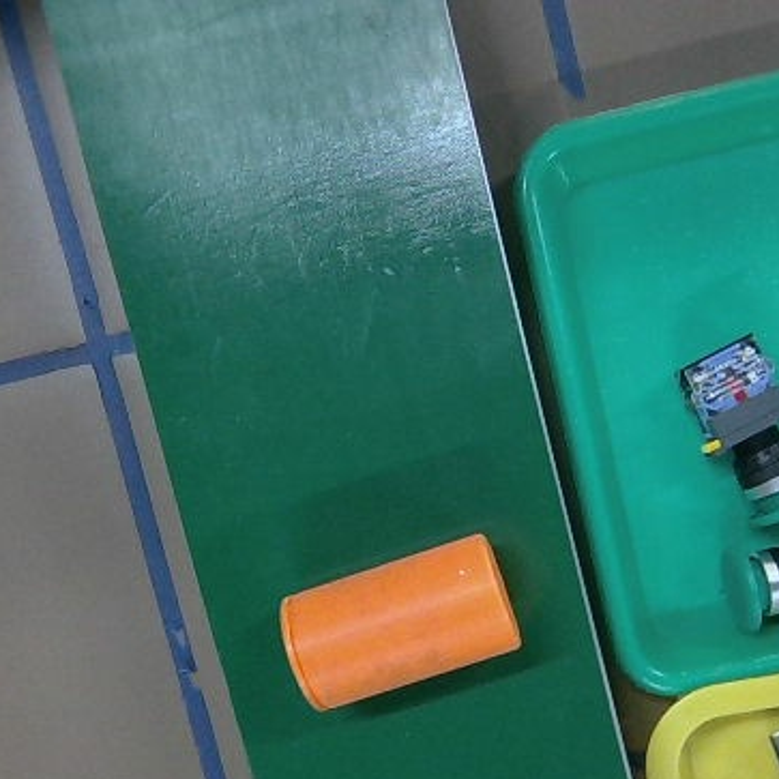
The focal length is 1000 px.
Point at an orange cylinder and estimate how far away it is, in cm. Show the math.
Position in the image: (408, 621)
Edges: (291, 659), (505, 588)
Size in pixels = sqrt((505 - 291)^2 + (659 - 588)^2) = 225 px
Physical size: about 8.3 cm
Distance from the camera = focal length * physical size / size in pixels = 1000 * 8.3 / 225 = 36.9 cm
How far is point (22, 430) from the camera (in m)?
0.47
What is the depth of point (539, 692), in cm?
39.8
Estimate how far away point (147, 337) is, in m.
0.39
